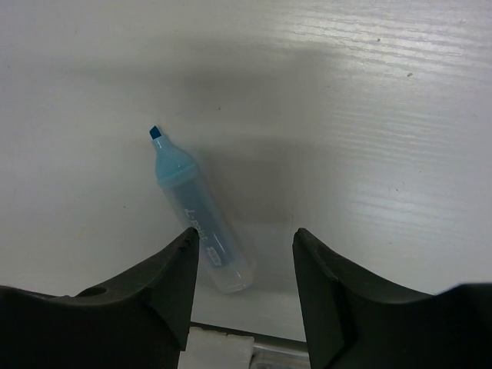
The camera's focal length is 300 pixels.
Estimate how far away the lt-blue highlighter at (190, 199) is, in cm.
17.3
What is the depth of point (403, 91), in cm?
13.3
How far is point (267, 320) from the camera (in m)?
0.191
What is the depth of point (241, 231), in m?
0.171
